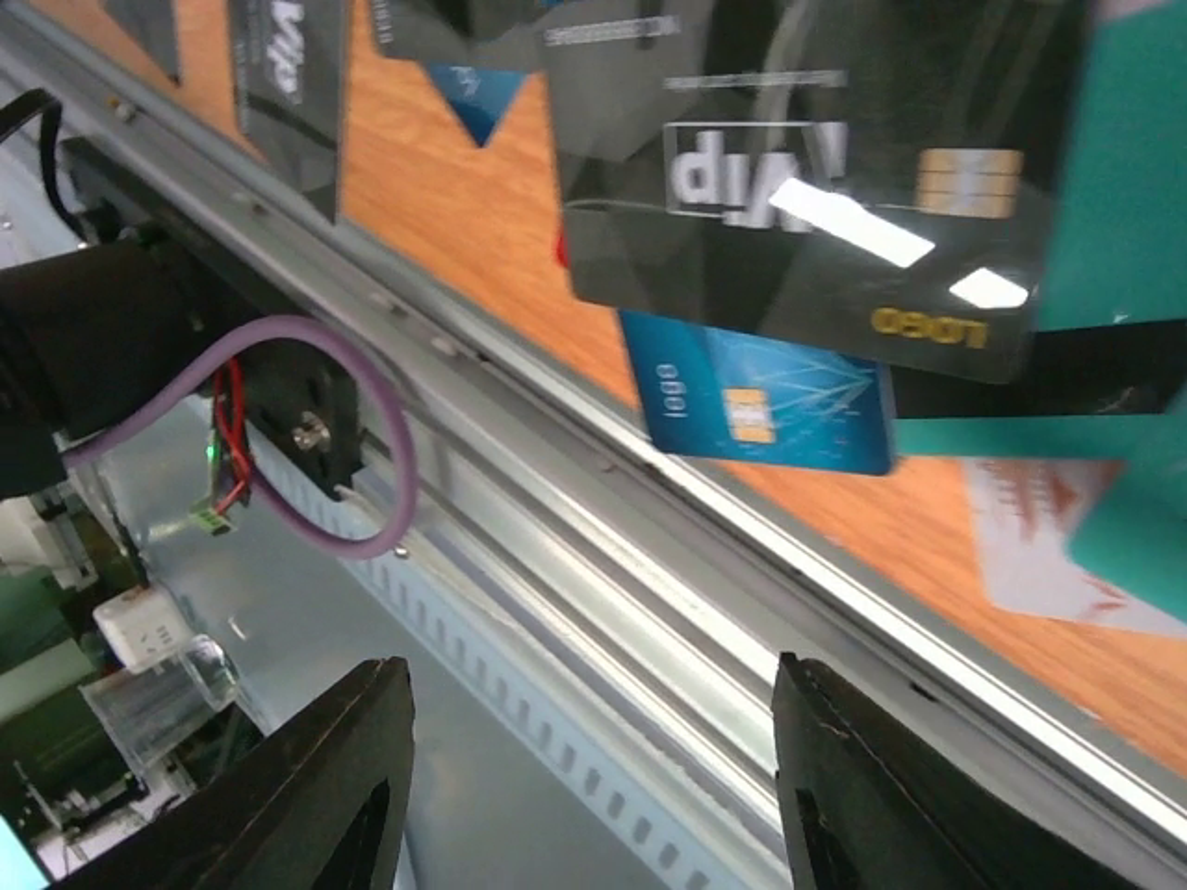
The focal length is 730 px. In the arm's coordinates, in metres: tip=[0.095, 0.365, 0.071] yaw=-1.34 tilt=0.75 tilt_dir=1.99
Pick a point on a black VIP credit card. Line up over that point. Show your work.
Black VIP credit card: at (900, 128)
Going straight down, the gripper lands at: (824, 485)
Offset right in the picture ~ 0.001 m
Offset up in the picture ~ 0.062 m
Picture right, in the arm's axes = (cos(yaw), sin(yaw)) = (cos(-1.34), sin(-1.34)) = (0.229, -0.973)
Picture up, in the arm's axes = (-sin(yaw), cos(yaw)) = (0.973, 0.229)
Move = offset right * picture right + offset up * picture up = 0.001 * (0.229, -0.973) + 0.062 * (0.973, 0.229) = (0.061, 0.013) m
Goal = tip + move = (0.095, 0.365) + (0.061, 0.013) = (0.156, 0.378) m
Distance to move = sqrt(0.061**2 + 0.013**2) = 0.062 m
Lined up already (within 0.02 m)? 0.062 >= 0.02, so no
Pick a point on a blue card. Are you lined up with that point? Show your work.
Blue card: at (724, 394)
Going straight down, the gripper lands at: (824, 485)
Offset right in the picture ~ -0.022 m
Offset up in the picture ~ 0.012 m
Picture right, in the arm's axes = (cos(yaw), sin(yaw)) = (cos(-1.34), sin(-1.34)) = (0.229, -0.973)
Picture up, in the arm's axes = (-sin(yaw), cos(yaw)) = (0.973, 0.229)
Move = offset right * picture right + offset up * picture up = -0.022 * (0.229, -0.973) + 0.012 * (0.973, 0.229) = (0.007, 0.024) m
Goal = tip + move = (0.095, 0.365) + (0.007, 0.024) = (0.102, 0.389) m
Distance to move = sqrt(0.007**2 + 0.024**2) = 0.025 m
Lined up (within 0.02 m)? 0.025 >= 0.02, so no
